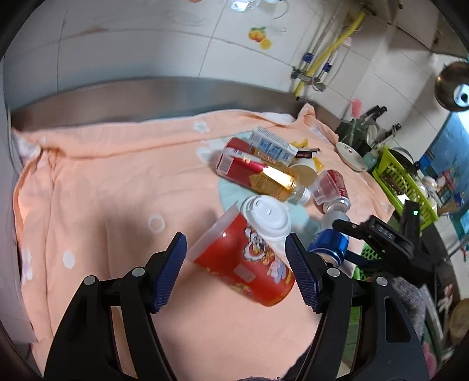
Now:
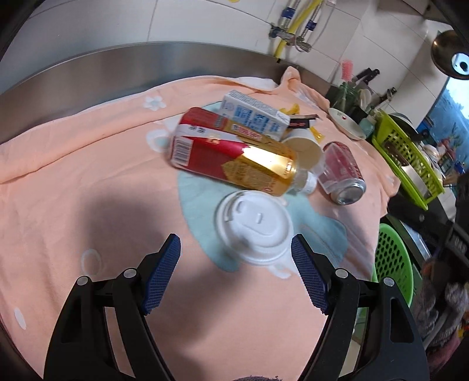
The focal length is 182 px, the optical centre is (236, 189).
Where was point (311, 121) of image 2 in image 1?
[313, 153]
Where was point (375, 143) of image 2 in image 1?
[375, 174]
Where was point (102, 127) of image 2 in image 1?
[164, 137]
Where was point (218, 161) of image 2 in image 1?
[247, 174]
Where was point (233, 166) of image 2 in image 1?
[256, 177]
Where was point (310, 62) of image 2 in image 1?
[325, 100]
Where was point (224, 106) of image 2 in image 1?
[252, 137]
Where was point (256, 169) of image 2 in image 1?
[270, 182]
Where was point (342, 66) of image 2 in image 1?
[352, 105]
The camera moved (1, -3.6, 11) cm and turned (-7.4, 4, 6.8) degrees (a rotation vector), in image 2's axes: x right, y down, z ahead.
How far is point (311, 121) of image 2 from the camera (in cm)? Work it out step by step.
In image 1: (313, 153)
Lens distortion: too large to triangulate
Estimated depth ≈ 26.7 cm
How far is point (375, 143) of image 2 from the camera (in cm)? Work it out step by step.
In image 1: (375, 174)
Lens distortion: too large to triangulate
Estimated depth ≈ 49.8 cm
